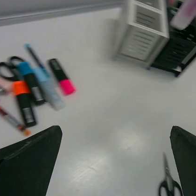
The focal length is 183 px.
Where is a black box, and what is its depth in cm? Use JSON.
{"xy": [178, 48], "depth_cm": 49.2}
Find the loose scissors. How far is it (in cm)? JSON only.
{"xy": [170, 188], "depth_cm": 40.5}
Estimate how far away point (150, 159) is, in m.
0.422
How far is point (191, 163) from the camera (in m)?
0.104
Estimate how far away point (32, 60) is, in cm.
44.1
